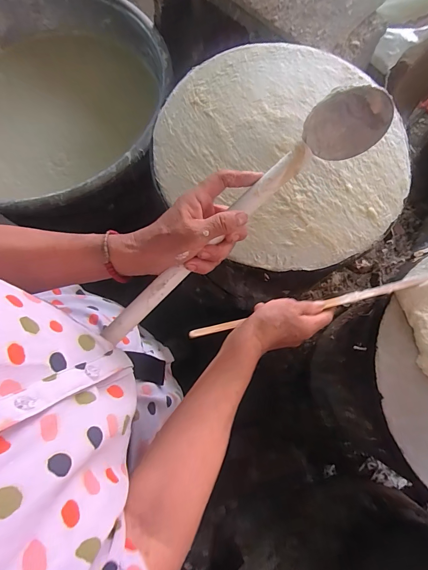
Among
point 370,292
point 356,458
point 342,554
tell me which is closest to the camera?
point 370,292

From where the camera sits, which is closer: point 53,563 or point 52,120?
point 53,563

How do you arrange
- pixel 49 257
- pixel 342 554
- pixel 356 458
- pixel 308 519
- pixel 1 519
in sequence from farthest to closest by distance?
pixel 356 458 → pixel 308 519 → pixel 342 554 → pixel 49 257 → pixel 1 519

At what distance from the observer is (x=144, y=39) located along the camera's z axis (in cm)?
77.1

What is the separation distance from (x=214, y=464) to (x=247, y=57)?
582 millimetres

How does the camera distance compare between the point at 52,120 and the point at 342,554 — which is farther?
the point at 52,120

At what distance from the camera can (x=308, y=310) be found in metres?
0.412

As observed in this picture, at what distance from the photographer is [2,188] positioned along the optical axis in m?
0.800

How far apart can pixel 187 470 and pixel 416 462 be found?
0.296 meters

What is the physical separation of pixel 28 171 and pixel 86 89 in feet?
0.925

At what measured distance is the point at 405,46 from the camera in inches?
26.99

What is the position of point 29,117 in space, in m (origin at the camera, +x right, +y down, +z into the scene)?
(-0.465, -0.435, 0.895)

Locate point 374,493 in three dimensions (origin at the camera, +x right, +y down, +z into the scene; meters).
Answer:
(0.348, 0.444, 0.700)

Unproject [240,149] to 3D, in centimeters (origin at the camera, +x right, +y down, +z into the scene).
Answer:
(4.3, -20.1, 48.4)

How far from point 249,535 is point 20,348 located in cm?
97.8

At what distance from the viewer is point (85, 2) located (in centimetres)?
80.5

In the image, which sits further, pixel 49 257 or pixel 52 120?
pixel 52 120

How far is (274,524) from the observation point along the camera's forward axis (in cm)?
91.9

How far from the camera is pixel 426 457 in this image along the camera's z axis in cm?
39.3

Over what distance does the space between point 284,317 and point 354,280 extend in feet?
2.059

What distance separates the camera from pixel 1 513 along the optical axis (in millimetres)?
184

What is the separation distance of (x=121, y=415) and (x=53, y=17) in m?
0.993

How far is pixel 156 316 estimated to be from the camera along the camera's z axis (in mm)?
798
